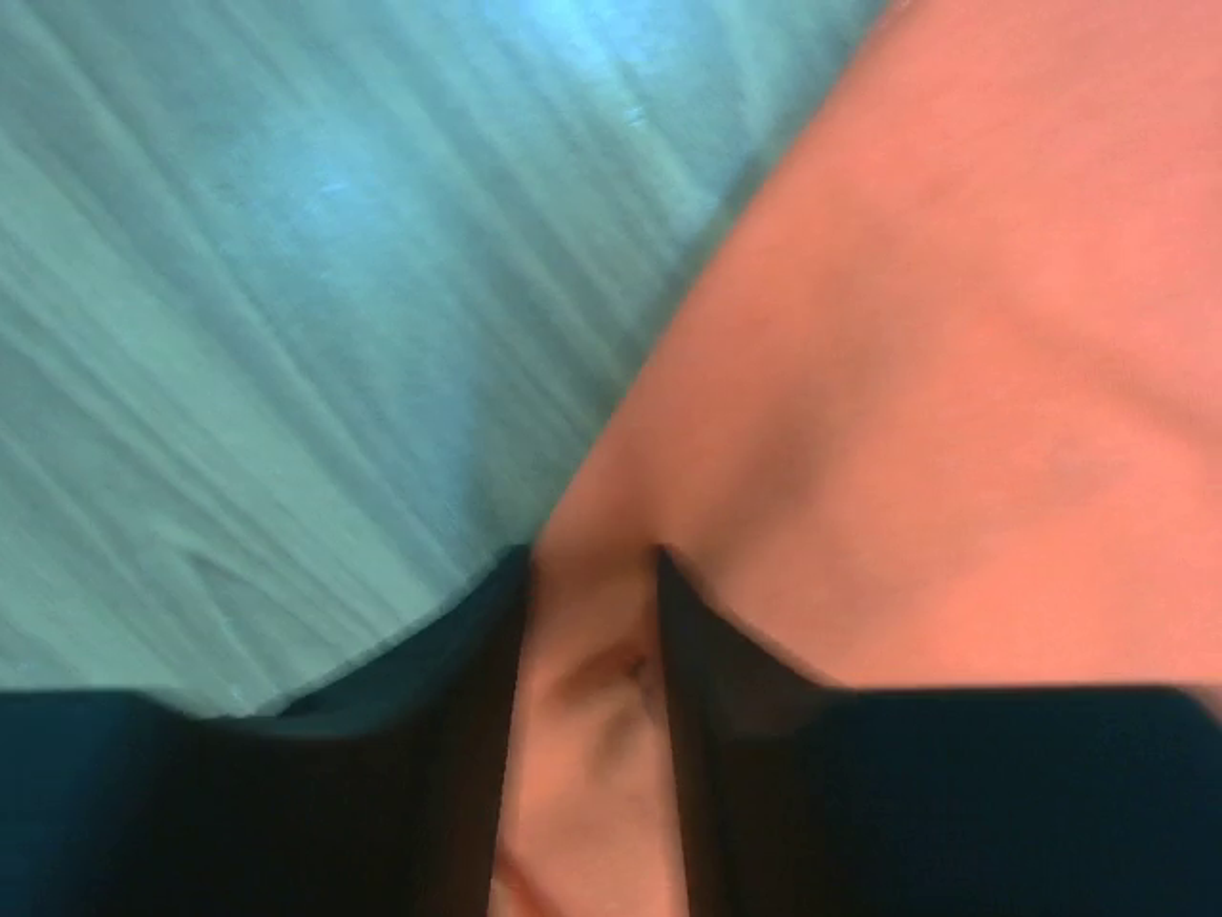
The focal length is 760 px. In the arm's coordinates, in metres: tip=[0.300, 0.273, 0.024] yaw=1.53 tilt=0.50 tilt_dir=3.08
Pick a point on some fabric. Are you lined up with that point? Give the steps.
Fabric: pixel (919, 428)
Spot straight below the gripper: (588, 561)
Error right in the picture ≈ 0.058 m
Error up in the picture ≈ 0.029 m
Picture right, in the arm's axes = (cos(yaw), sin(yaw)) = (cos(1.53), sin(1.53)) = (0.041, 0.999)
Picture up, in the arm's axes = (-sin(yaw), cos(yaw)) = (-0.999, 0.041)
Move = error right × picture right + error up × picture up = 0.058 × (0.041, 0.999) + 0.029 × (-0.999, 0.041) = (-0.027, 0.059) m
New position = tip + move = (0.300, 0.273) + (-0.027, 0.059) = (0.273, 0.332) m
Distance to move = √((-0.027)² + 0.059²) = 0.065 m
Lined up (within 0.02 m)? 0.065 ≥ 0.02, so no
